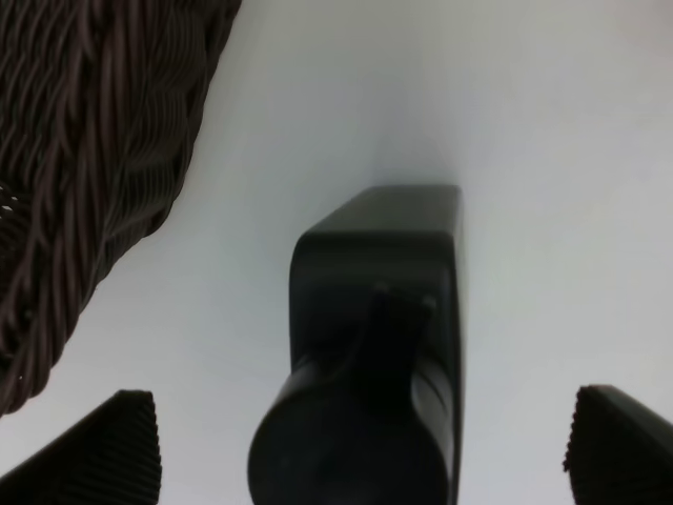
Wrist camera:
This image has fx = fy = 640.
**Determine whether the dark basket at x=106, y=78 is within 0.1 m of the end-effector fingertips.**
yes

